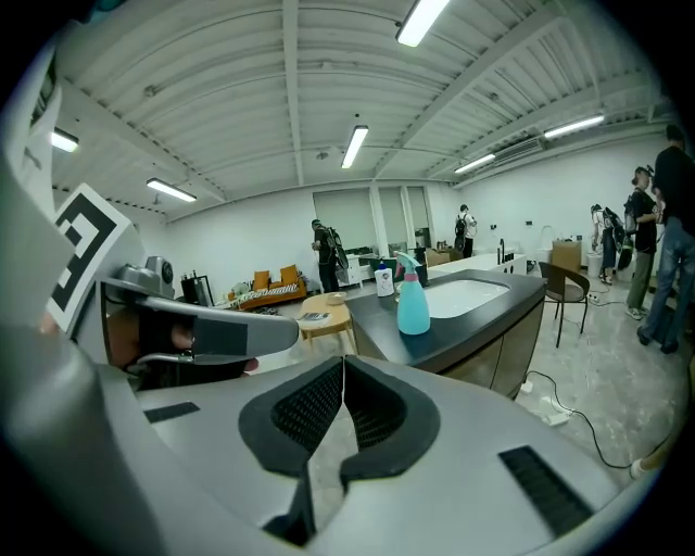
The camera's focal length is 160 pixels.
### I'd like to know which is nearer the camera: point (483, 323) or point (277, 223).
Point (483, 323).

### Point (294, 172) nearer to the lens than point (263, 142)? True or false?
False.

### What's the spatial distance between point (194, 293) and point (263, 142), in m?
3.38 metres.

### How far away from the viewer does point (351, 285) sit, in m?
3.96 metres.

